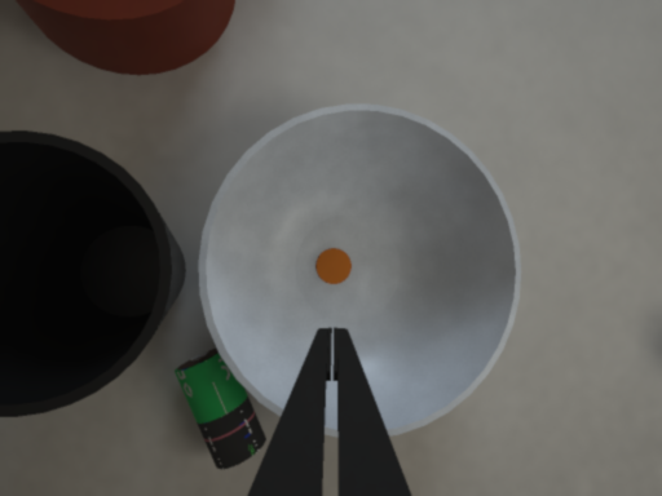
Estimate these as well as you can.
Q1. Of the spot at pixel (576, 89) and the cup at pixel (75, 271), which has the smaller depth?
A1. cup at pixel (75, 271)

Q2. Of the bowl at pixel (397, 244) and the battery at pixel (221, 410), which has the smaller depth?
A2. battery

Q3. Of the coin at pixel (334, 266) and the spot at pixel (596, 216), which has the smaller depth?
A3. coin at pixel (334, 266)

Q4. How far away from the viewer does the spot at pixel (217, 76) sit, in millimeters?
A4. 220

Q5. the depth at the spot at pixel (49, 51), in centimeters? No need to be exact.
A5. 20

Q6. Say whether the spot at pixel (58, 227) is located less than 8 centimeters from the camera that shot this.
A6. No.

